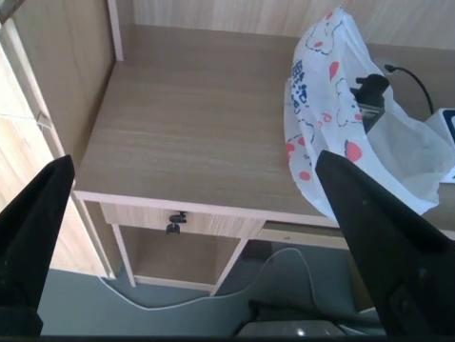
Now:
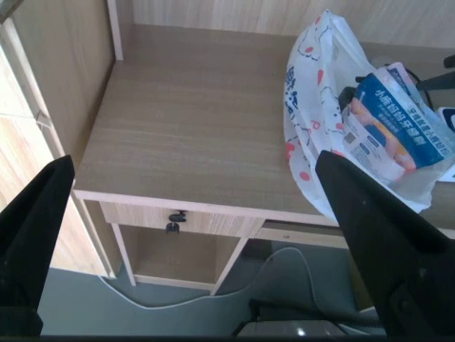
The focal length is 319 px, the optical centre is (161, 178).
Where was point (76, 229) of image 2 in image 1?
[76, 229]
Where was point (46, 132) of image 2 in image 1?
[46, 133]
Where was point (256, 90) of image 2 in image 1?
[257, 90]
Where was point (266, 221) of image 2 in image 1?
[266, 222]
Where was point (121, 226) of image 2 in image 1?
[121, 227]
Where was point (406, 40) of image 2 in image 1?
[407, 41]
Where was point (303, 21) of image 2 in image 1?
[303, 22]
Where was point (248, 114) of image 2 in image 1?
[249, 115]
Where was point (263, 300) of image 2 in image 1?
[263, 301]
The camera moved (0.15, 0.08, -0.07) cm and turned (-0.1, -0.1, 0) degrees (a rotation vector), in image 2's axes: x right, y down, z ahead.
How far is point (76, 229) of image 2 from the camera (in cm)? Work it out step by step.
In image 1: (76, 229)
Lens distortion: small
Without the rotation = (76, 229) rotated by (0.1, 0.1, 0) degrees = (77, 228)
Disparity in x = 77 - 76 = 1 px, too small to triangulate
Depth: about 70.9 cm
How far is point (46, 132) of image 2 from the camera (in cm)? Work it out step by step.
In image 1: (46, 133)
Lens distortion: small
Without the rotation = (46, 133) rotated by (0.1, 0.1, 0) degrees = (47, 132)
Disparity in x = 47 - 46 = 1 px, too small to triangulate
Depth: about 44.7 cm
